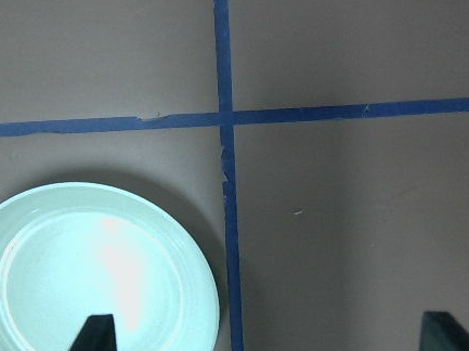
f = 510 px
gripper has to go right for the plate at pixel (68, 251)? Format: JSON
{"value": false}
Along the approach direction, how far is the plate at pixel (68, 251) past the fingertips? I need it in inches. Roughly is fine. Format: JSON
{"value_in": 8}
